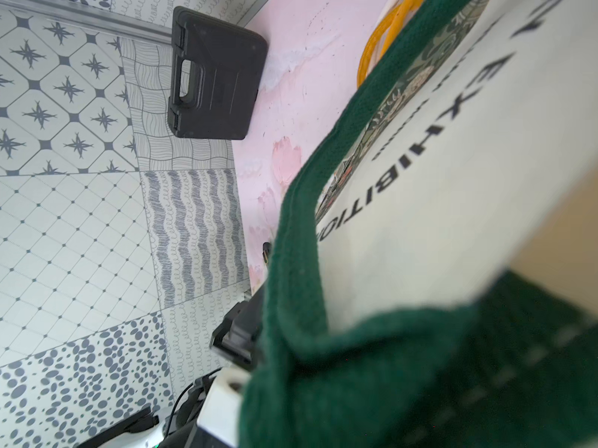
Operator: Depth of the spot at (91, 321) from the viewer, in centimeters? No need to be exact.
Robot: 58 cm
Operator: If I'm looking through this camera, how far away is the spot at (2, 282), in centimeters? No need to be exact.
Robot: 48 cm
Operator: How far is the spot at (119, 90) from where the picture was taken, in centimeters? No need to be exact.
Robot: 60 cm
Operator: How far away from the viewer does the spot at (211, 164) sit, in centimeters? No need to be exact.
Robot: 76 cm
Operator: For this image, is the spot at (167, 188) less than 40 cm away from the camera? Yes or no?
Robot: No
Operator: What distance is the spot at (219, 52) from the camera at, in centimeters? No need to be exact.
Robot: 50 cm
